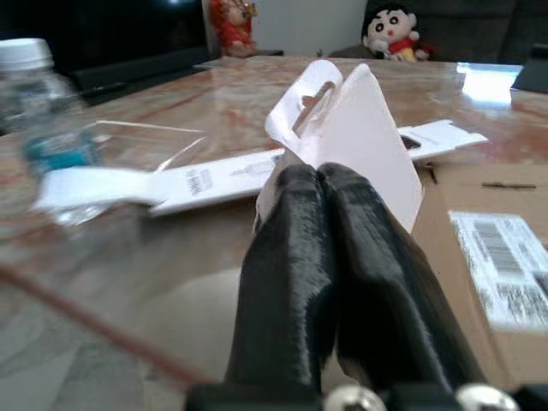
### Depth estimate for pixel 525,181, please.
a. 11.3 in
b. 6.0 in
a. 11.3 in

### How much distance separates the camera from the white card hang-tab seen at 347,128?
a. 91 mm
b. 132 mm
b. 132 mm

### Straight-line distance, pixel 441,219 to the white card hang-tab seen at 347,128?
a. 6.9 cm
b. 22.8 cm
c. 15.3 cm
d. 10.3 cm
c. 15.3 cm

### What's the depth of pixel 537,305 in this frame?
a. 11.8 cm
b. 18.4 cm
b. 18.4 cm

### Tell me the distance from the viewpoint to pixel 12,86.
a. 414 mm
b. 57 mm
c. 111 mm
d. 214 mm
d. 214 mm

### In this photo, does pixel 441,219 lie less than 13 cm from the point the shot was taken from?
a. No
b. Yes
a. No

